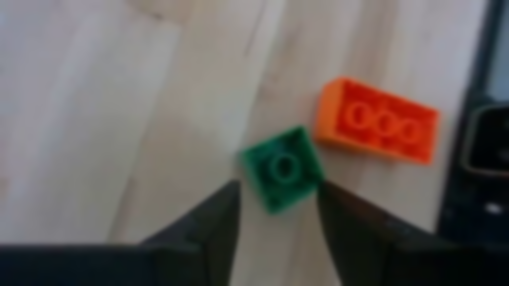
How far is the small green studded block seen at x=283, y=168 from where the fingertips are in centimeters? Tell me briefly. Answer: 1.4 centimetres away.
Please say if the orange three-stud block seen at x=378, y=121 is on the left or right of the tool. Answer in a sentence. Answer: Pretty sure it's right.
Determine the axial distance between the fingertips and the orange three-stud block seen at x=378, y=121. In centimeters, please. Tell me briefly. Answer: 3.5 centimetres or so.
